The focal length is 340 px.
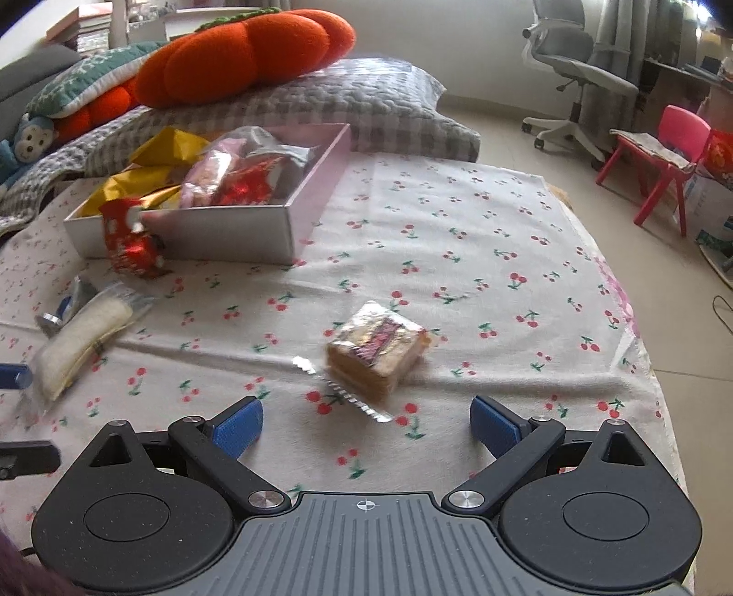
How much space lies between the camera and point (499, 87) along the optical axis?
168.7cm

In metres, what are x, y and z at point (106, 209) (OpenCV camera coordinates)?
(-0.192, -0.079, 0.187)

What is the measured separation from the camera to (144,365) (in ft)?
0.560

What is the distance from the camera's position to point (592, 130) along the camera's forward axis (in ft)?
4.589

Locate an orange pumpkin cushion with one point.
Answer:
(248, 55)

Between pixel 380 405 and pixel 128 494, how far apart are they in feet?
0.402

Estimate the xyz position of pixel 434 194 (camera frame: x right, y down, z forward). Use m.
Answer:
(0.064, -0.116, 0.304)

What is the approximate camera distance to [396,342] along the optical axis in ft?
0.518

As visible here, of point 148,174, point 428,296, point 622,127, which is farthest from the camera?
point 622,127

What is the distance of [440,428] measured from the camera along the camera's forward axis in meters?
0.149

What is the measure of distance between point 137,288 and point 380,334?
0.634 ft

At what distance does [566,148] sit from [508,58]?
723 millimetres

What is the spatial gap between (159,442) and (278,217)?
16.0cm

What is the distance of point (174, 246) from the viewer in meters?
0.229

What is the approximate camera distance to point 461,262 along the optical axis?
0.232 meters

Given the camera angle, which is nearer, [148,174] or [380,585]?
[380,585]

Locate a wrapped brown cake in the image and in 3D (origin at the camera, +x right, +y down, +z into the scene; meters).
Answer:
[378,351], at (0.005, 0.016, 0.154)

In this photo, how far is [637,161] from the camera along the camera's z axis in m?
1.085

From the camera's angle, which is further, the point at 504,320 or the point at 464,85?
the point at 464,85
